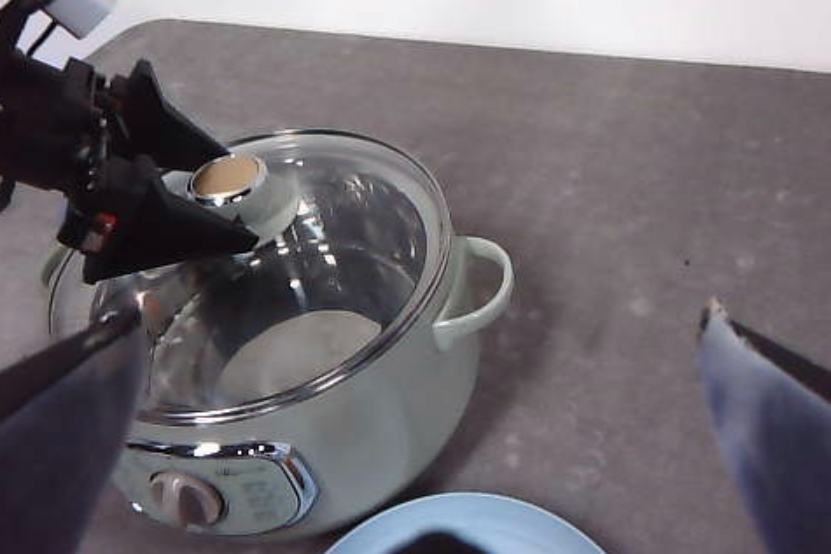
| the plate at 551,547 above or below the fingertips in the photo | below |
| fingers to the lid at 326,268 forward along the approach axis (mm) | 391 |
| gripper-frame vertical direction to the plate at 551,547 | down |
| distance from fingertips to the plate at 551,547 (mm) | 351 |
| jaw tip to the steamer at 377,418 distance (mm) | 300 |
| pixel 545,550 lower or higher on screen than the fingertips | lower |
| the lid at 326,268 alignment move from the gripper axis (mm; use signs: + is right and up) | (-70, -195) |
